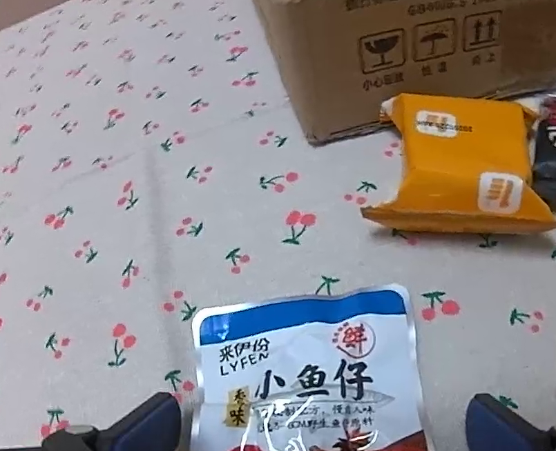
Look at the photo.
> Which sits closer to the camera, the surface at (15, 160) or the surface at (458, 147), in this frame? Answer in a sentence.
Between the surface at (15, 160) and the surface at (458, 147), the lens is nearest to the surface at (458, 147).
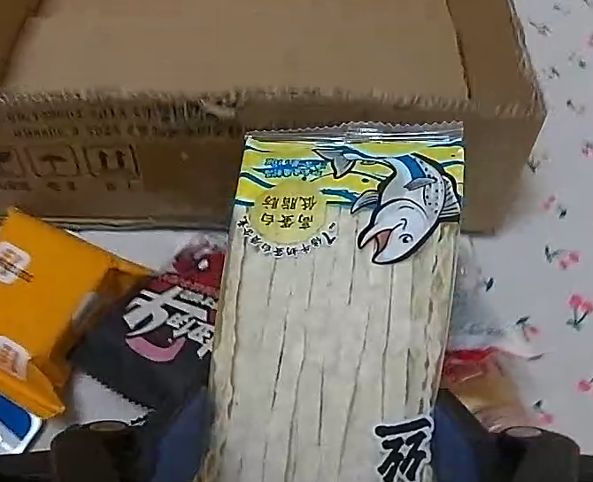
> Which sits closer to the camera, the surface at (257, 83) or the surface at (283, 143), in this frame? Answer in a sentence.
Between the surface at (257, 83) and the surface at (283, 143), the lens is nearest to the surface at (283, 143).
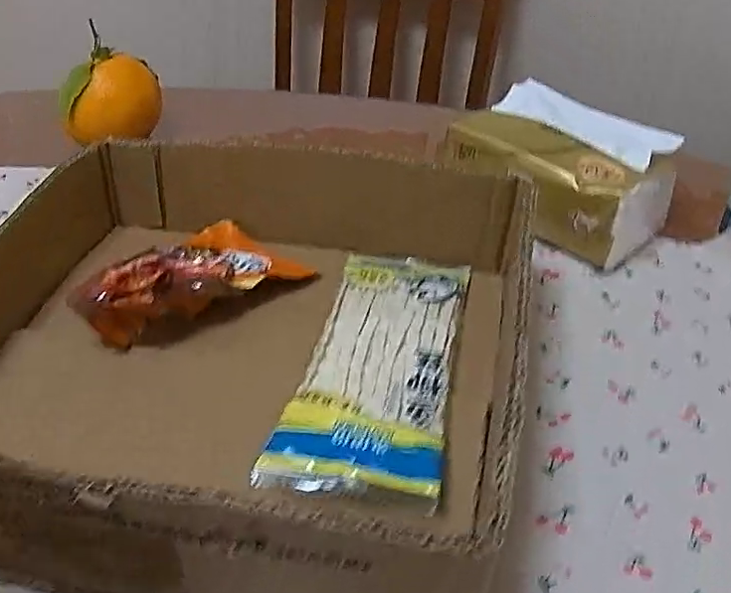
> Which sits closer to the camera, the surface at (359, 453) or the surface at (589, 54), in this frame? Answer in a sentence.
Between the surface at (359, 453) and the surface at (589, 54), the lens is nearest to the surface at (359, 453).
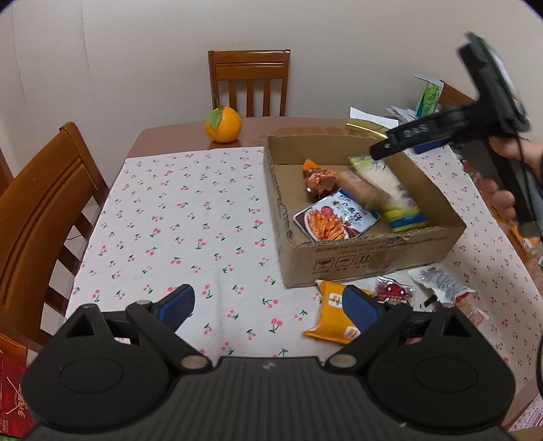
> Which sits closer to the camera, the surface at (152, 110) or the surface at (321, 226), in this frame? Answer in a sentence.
Between the surface at (152, 110) and the surface at (321, 226), the lens is nearest to the surface at (321, 226).
